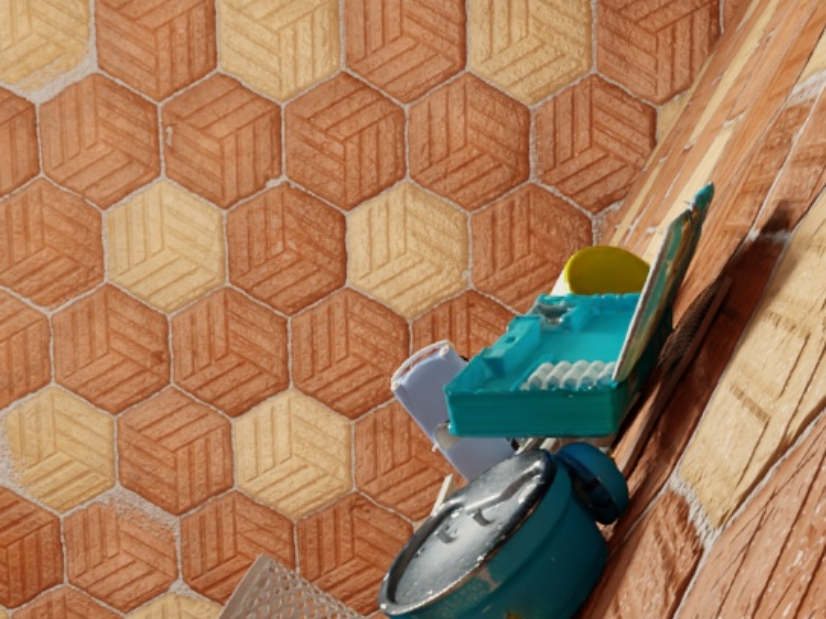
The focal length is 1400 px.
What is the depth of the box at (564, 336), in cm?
80.3
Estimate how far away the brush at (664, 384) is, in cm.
80.0
